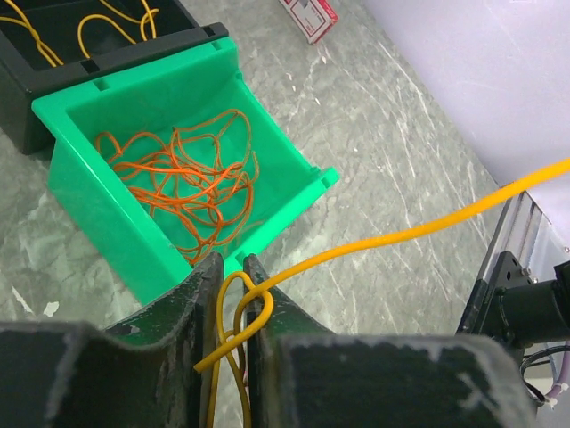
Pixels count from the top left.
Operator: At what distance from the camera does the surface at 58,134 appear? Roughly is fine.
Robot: Approx. 16 cm.
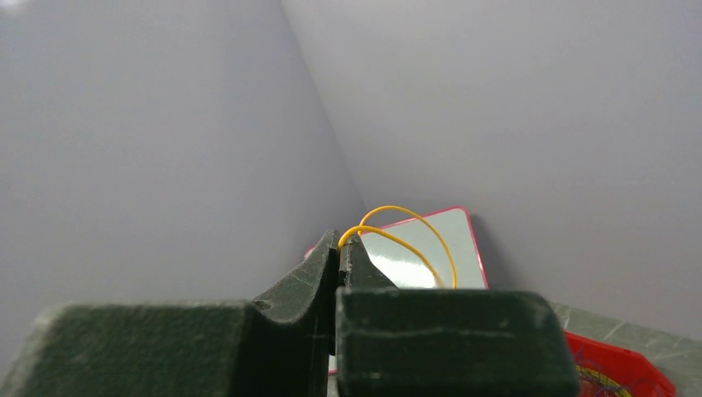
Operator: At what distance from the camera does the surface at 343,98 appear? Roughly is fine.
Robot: Approx. 93 cm.
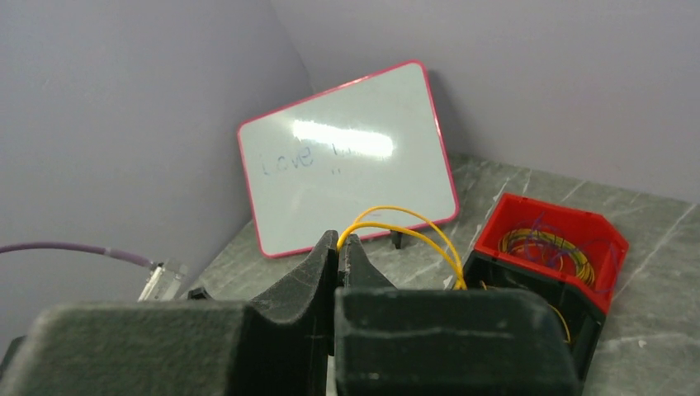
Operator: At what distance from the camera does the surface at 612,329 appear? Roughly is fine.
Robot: Approx. 48 cm.
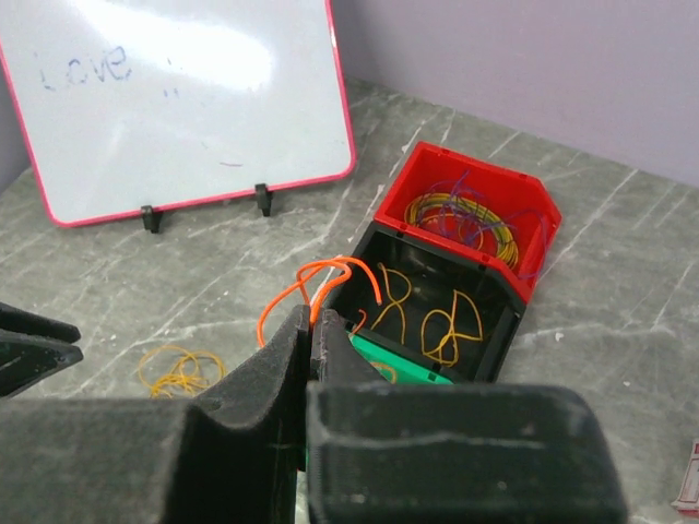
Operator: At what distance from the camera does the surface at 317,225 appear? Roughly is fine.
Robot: Approx. 60 cm.
